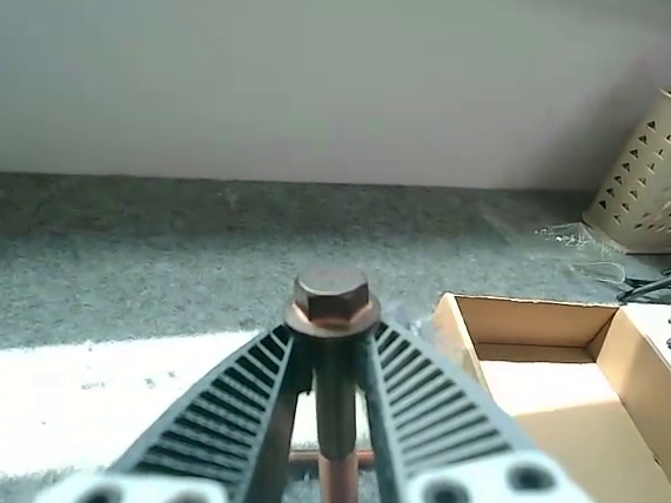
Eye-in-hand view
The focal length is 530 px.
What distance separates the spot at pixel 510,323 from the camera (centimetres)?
39.0 cm.
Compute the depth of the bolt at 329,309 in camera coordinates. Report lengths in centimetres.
11.2 cm.
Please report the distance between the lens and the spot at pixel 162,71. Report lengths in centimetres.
41.3 cm.
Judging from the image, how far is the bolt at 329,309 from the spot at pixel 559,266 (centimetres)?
45.5 cm.
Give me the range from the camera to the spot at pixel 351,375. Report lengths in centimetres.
11.6 cm.
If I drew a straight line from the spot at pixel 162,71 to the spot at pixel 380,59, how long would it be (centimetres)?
18.0 cm.
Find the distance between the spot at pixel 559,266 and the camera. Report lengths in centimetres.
51.1 cm.
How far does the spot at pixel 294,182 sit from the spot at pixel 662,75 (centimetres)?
41.4 cm.
